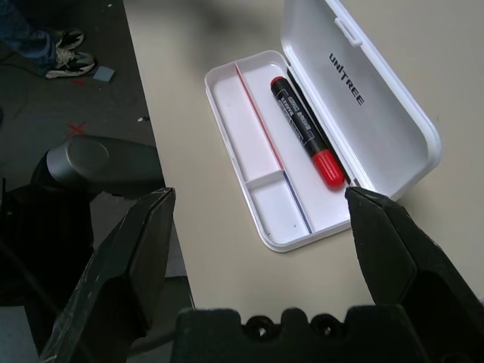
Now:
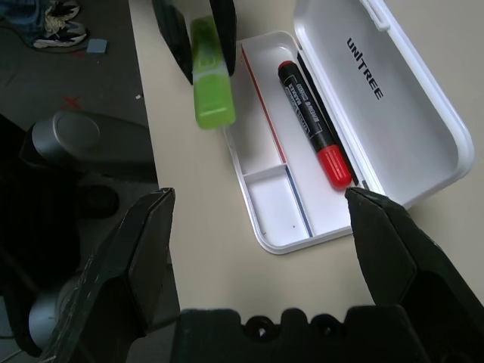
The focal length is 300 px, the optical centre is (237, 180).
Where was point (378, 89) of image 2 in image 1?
[359, 96]
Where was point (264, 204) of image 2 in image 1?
[266, 207]
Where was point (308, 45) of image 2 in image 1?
[296, 62]
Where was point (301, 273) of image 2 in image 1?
[304, 268]
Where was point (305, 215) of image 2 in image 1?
[304, 215]
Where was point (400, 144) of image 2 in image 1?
[382, 143]
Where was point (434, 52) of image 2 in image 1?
[412, 59]
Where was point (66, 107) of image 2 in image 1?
[72, 134]
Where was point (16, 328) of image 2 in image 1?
[40, 343]
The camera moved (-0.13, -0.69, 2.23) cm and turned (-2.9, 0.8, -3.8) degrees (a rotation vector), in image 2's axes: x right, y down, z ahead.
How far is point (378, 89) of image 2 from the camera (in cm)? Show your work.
In image 1: (359, 96)
Lens distortion: small
With the camera's turn undone = (359, 96) rotated by (2.9, -0.8, 3.8) degrees = (362, 88)
Shift in x = 362 - 378 = -16 px
Pixels from centre = 362 - 237 = 125 px
Depth = (focal length × move right - pixels from centre × move ahead) / shift = (300 × (-0.13) - 125 × 2.23) / (-16) = (-39 - 278.75) / (-16) = -317.75 / (-16) = 19.9 cm
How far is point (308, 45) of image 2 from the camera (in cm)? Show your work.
In image 1: (296, 62)
Lens distortion: small
With the camera's turn undone = (296, 62) rotated by (2.9, -0.8, 3.8) degrees = (301, 49)
Shift in x = 301 - 308 = -7 px, too small to triangulate
Depth ≈ 27.0 cm
